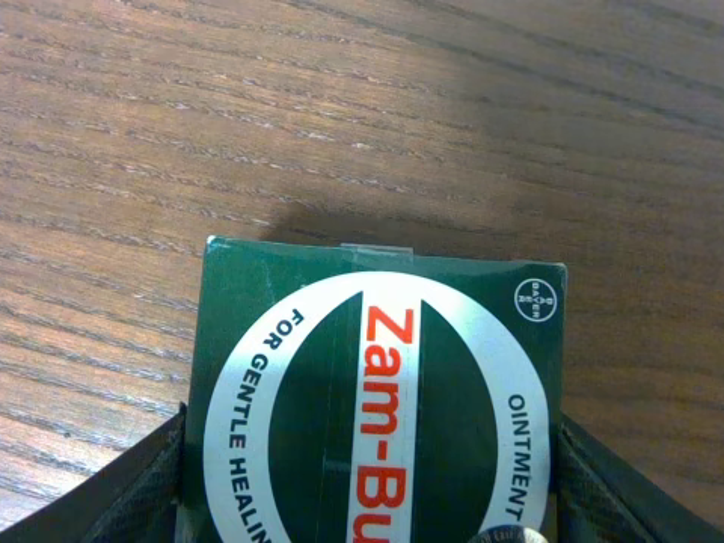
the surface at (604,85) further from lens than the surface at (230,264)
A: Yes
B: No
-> A
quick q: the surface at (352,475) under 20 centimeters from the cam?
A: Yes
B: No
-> A
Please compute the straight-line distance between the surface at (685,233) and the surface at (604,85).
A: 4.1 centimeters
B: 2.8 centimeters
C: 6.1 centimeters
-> A
